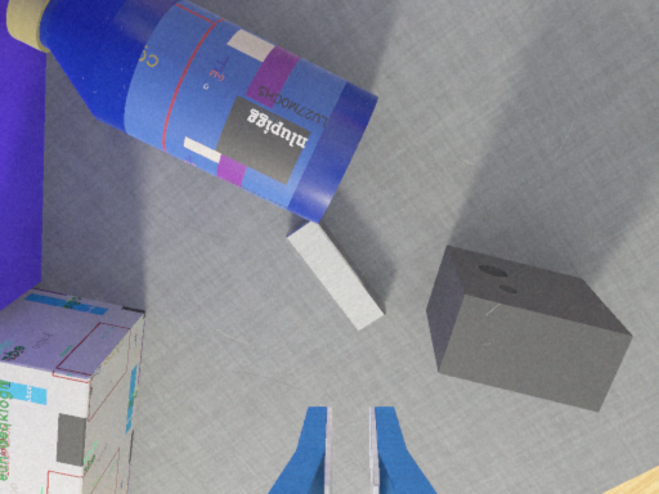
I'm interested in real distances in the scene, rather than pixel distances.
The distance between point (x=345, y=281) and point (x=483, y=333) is 8.0 centimetres.
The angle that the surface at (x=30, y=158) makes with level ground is 90 deg.
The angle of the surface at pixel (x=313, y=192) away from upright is 67 deg.
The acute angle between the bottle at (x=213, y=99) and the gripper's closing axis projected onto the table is 27 deg.
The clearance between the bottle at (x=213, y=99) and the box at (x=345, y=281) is 0.9 centimetres.
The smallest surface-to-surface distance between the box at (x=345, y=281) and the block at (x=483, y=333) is 2.2 centimetres.
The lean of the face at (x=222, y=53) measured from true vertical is 48 deg.
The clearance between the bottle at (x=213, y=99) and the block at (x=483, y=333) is 6.7 centimetres.
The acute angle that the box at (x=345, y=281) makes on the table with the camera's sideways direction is 54 deg.
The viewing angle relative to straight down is 19 deg.
